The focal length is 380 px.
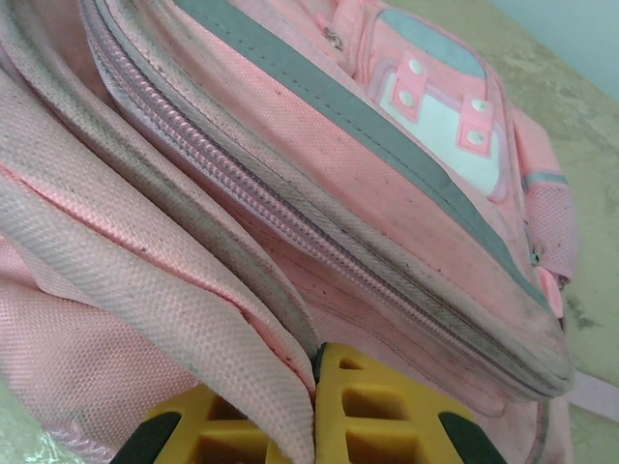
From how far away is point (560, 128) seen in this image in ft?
1.352

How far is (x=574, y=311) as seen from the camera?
0.323 metres

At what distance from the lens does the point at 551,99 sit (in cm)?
42.9

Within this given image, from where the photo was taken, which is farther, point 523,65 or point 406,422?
point 523,65

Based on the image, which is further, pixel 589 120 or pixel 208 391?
pixel 589 120

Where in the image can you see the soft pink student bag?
[387, 164]

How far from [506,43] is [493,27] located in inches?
1.05

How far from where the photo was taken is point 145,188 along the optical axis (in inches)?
2.52

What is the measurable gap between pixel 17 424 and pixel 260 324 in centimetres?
24.9

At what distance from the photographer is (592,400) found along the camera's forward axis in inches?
11.59

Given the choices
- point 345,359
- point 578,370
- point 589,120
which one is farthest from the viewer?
point 589,120

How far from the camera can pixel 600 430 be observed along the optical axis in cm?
28.6

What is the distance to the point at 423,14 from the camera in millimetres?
447

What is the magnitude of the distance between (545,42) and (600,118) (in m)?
0.153

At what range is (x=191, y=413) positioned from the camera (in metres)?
0.063

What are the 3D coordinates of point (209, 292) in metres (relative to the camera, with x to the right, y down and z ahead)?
(-0.015, 0.010, 0.060)

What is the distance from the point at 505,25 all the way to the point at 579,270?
31.8 cm

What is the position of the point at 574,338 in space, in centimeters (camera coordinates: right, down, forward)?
(22.2, 9.0, 31.3)
